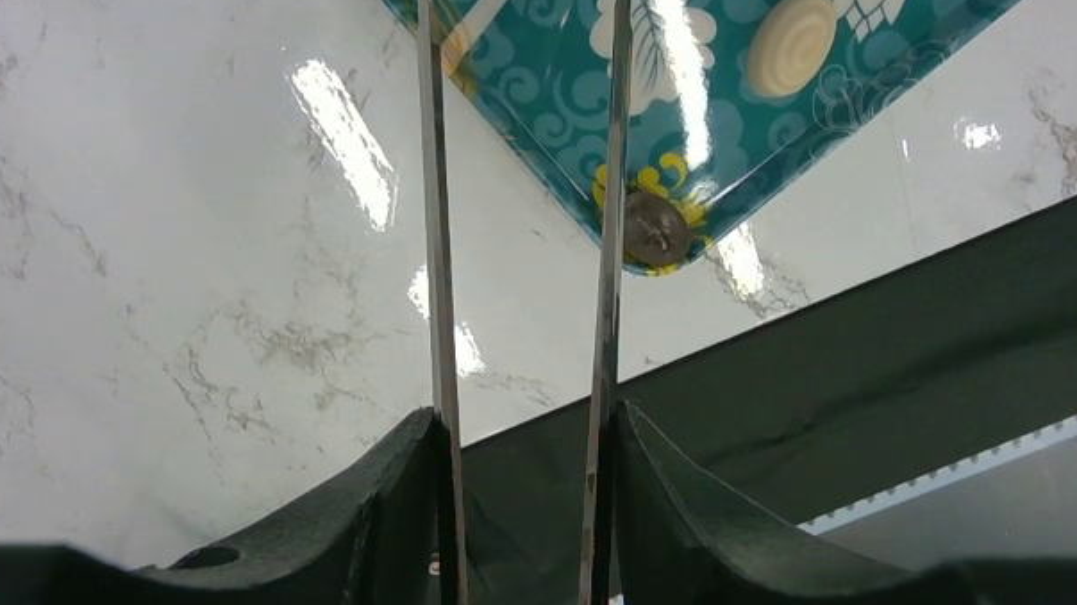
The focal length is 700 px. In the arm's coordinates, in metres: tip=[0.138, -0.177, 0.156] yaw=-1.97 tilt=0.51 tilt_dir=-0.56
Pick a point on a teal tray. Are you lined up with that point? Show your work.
Teal tray: pixel (711, 147)
Spot straight below the gripper: (494, 249)
Error right in the image ≈ 0.085 m
Error up in the image ≈ 0.040 m
Image right, in the arm's axes = (cos(yaw), sin(yaw)) = (cos(-1.97), sin(-1.97)) = (-0.389, -0.921)
Image up, in the arm's axes = (-sin(yaw), cos(yaw)) = (0.921, -0.389)
Move = error right × image right + error up × image up = 0.085 × (-0.389, -0.921) + 0.040 × (0.921, -0.389) = (0.004, -0.094) m
Goal = tip + move = (0.138, -0.177) + (0.004, -0.094) = (0.142, -0.271) m
Length of the move = √(0.004² + (-0.094)²) = 0.094 m
Lined up (within 0.02 m)? 0.094 ≥ 0.02, so no
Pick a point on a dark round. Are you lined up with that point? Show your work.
Dark round: pixel (656, 232)
Spot straight below the gripper: (494, 249)
Error right in the image ≈ 0.062 m
Error up in the image ≈ 0.011 m
Image right, in the arm's axes = (cos(yaw), sin(yaw)) = (cos(-1.97), sin(-1.97)) = (-0.389, -0.921)
Image up, in the arm's axes = (-sin(yaw), cos(yaw)) = (0.921, -0.389)
Move = error right × image right + error up × image up = 0.062 × (-0.389, -0.921) + 0.011 × (0.921, -0.389) = (-0.014, -0.061) m
Goal = tip + move = (0.138, -0.177) + (-0.014, -0.061) = (0.124, -0.238) m
Length of the move = √((-0.014)² + (-0.061)²) = 0.063 m
Lined up (within 0.02 m)? 0.063 ≥ 0.02, so no
